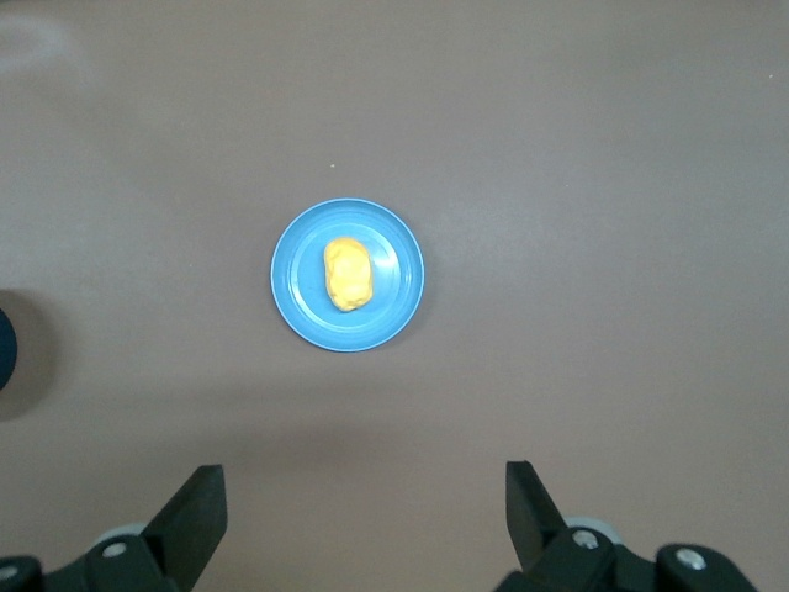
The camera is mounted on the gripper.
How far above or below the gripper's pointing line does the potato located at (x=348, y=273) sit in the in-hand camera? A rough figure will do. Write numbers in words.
forty millimetres up

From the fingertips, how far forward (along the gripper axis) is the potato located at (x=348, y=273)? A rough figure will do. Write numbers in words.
four hundred thirty-four millimetres

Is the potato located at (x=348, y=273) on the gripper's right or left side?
left

